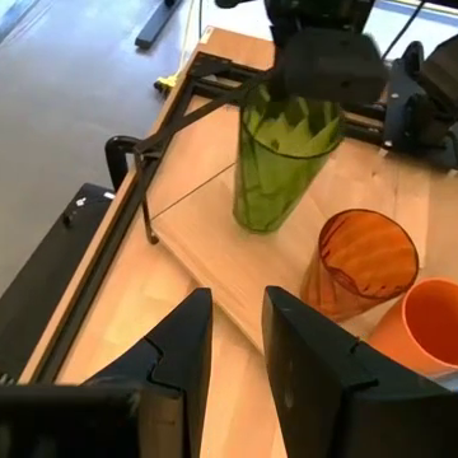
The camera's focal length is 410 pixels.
> distance camera the green tumbler at <277, 166>
About 0.367 metres.
> how far left or right do the fingers have to go to be in line with the green tumbler at <277, 166>
Right by 0.058 metres.
